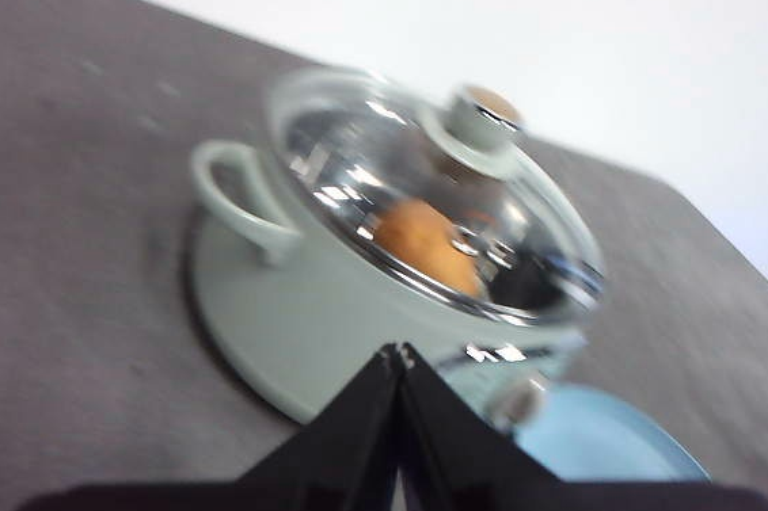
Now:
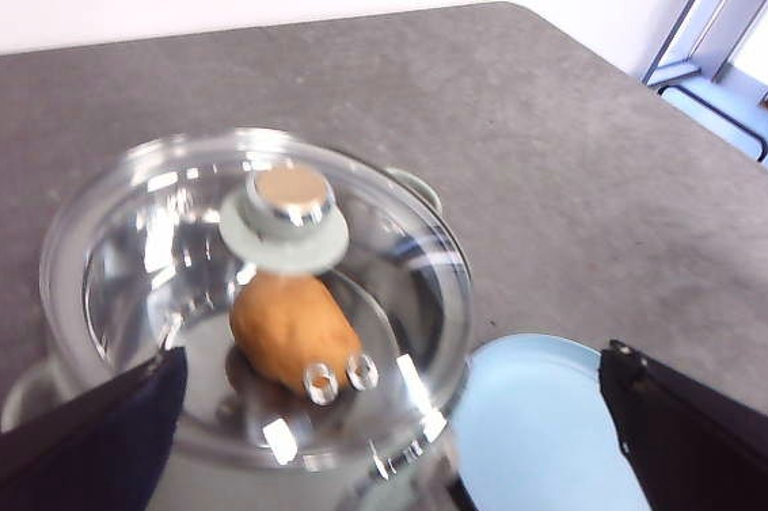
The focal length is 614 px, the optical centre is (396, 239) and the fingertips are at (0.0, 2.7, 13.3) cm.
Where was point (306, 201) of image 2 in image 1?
[499, 113]
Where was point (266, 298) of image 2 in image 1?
[412, 214]
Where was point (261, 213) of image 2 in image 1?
[466, 106]
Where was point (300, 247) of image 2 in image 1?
[478, 153]
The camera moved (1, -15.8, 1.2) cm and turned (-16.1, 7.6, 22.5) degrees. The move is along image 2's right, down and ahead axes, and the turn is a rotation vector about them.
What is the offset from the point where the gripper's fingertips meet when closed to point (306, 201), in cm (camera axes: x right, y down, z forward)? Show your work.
In image 1: (499, 113)
Lens distortion: small
With the camera's turn undone = (499, 113) rotated by (16.1, -7.6, -22.5) degrees = (327, -95)
Disparity in y = -95 − 201 = -296 px
Pixels from centre = -95 − 239 = -334 px
Depth = (focal length × move down − pixels from centre × move ahead) / disparity = (614 × (-15.8) − (-334) × 1.2) / (-296) = (-9701.2 − (-400.8)) / (-296) = -9300.4 / (-296) = 31.4 cm
Right of the camera = (x − centre x) × depth / focal length = (306 − 396) × 31.4 / 614 = -4.6 cm
Down from the camera = (y − centre y) × depth / focal length = (201 − 239) × 31.4 / 614 = -1.9 cm
Offset = (right, down, depth) − fingertips = (-4.6, -1.9, 31.4) − (0.0, 2.7, 13.3) = (-4.6, -4.6, 18.1) cm
Between the fingers? no
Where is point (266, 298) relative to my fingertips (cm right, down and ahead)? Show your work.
In image 1: (412, 214)
Lens distortion: small
With the camera's turn undone = (412, 214) rotated by (16.1, -7.6, -22.5) degrees = (284, 50)
Disparity in y = 50 − 298 = -248 px
Pixels from centre = 50 − 239 = -189 px
Depth = (focal length × move down − pixels from centre × move ahead) / disparity = (614 × (-15.8) − (-189) × 1.2) / (-248) = (-9701.2 − (-226.8)) / (-248) = -9474.4 / (-248) = 38.2 cm
Right of the camera = (x − centre x) × depth / focal length = (266 − 396) × 38.2 / 614 = -8.1 cm
Down from the camera = (y − centre y) × depth / focal length = (298 − 239) × 38.2 / 614 = 3.7 cm
Offset = (right, down, depth) − fingertips = (-8.1, 3.7, 38.2) − (0.0, 2.7, 13.3) = (-8.1, 1.0, 24.9) cm
Between the fingers? no
